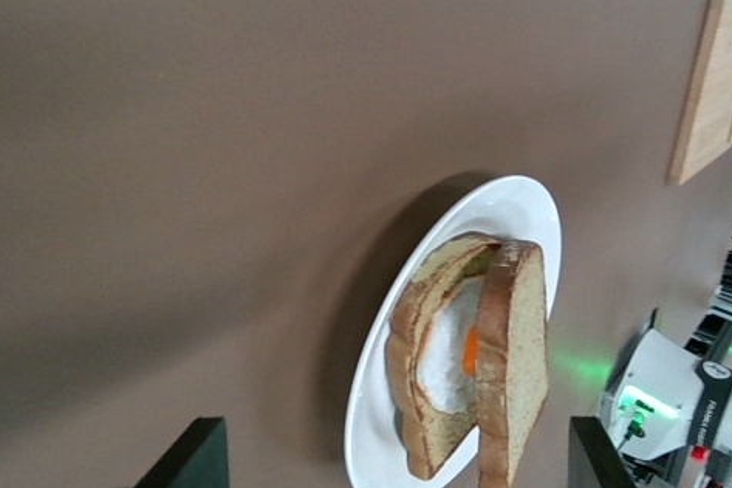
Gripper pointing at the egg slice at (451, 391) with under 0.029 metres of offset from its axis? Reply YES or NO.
NO
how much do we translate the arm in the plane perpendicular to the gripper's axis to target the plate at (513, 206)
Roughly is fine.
You point straight at the plate at (513, 206) after moving 0.06 metres to the right and 0.04 metres up.
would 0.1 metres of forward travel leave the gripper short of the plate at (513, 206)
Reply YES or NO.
YES
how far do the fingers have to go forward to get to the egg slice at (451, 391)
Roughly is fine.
Looking down the gripper's axis, the fingertips are behind the egg slice at (451, 391) by 0.20 metres.
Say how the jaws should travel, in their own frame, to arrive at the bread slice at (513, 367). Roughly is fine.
Using the gripper's own axes, the move from the fingertips to the bread slice at (513, 367) is 0.05 metres to the right, 0.05 metres down and 0.18 metres forward.
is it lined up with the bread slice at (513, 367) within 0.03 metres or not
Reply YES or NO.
NO
